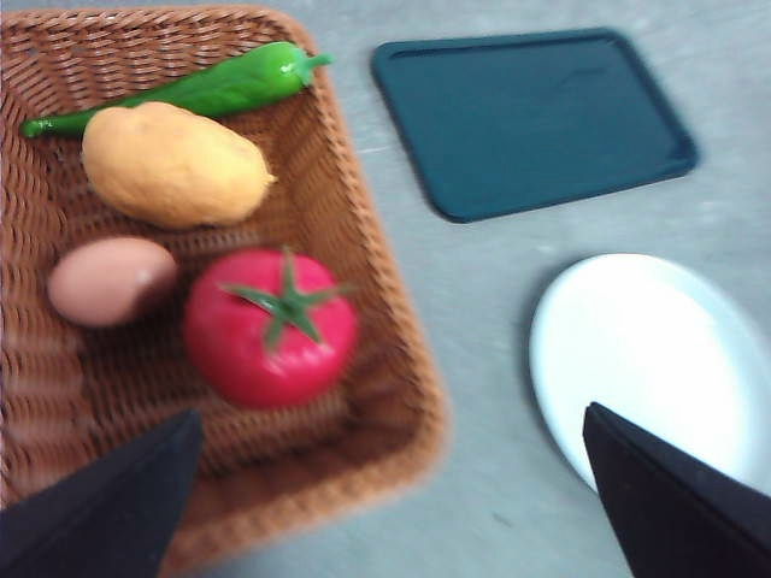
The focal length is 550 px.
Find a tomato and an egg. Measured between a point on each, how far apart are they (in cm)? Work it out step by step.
Tomato: pixel (269, 325), depth ~ 24.5 cm
Egg: pixel (109, 282), depth ~ 26.7 cm
Offset in the image plane ~ 8.5 cm
Depth offset = 26.7 - 24.5 = 2.2 cm
Straight-line distance = sqrt(offset in the image plane**2 + depth offset**2) = sqrt(8.5**2 + 2.2**2) = 8.8 cm
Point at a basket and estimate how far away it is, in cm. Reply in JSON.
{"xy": [282, 470], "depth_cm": 27.3}
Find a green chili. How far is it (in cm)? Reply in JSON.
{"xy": [249, 81], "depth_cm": 31.7}
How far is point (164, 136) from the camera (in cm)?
28.1
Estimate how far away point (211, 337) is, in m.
0.244
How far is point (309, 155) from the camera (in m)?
0.335
